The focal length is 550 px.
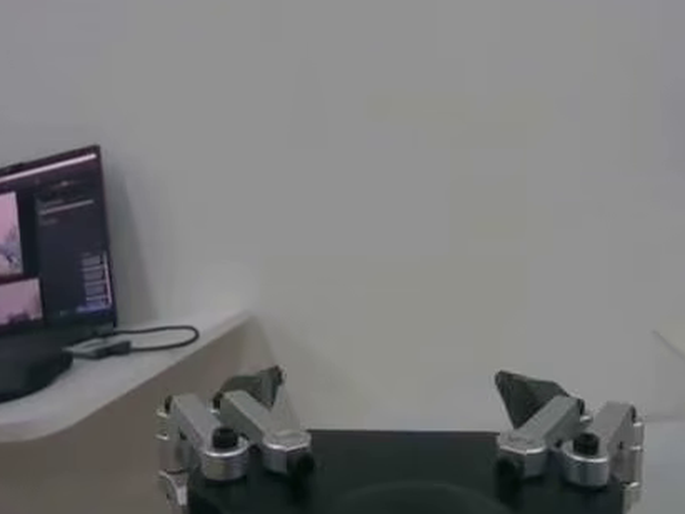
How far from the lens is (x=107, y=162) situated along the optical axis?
31.95 inches

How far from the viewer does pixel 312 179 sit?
714 millimetres

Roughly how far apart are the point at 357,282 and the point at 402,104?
231mm

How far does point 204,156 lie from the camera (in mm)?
761

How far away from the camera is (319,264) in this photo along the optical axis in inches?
28.44

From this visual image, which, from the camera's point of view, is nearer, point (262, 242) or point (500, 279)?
point (500, 279)

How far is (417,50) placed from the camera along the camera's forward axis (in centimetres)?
65.6

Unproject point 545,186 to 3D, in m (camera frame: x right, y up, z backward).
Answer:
(0.237, 0.082, -0.624)

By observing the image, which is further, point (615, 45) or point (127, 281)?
point (127, 281)

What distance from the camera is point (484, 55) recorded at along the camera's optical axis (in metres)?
0.633

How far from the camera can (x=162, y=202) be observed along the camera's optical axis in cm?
78.8

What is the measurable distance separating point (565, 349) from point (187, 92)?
1.953 ft

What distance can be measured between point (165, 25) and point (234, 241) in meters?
0.313

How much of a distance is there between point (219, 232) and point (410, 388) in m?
0.332

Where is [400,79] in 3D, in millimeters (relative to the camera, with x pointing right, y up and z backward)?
(72, 218, -666)

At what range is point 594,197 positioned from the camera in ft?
1.997

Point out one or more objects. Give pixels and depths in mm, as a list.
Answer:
- laptop (9, 262): 822 mm

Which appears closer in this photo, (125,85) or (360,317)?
(360,317)
